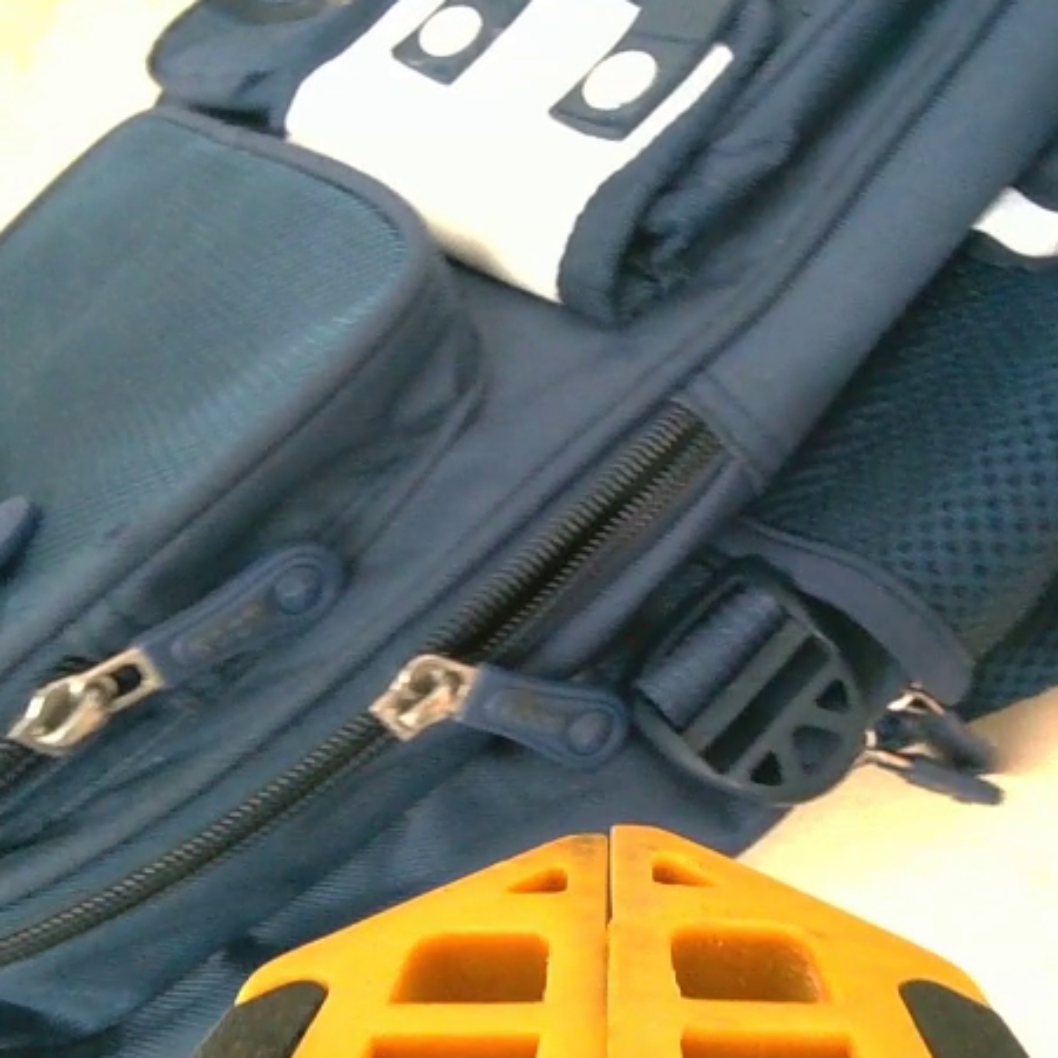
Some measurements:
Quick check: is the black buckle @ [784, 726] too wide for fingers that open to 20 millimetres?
yes

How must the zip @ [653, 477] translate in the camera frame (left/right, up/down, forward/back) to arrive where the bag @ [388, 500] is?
42 millimetres left; 4 millimetres down; 2 millimetres forward

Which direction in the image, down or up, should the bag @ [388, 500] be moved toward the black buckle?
down

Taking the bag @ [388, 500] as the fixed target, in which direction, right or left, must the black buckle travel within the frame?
left

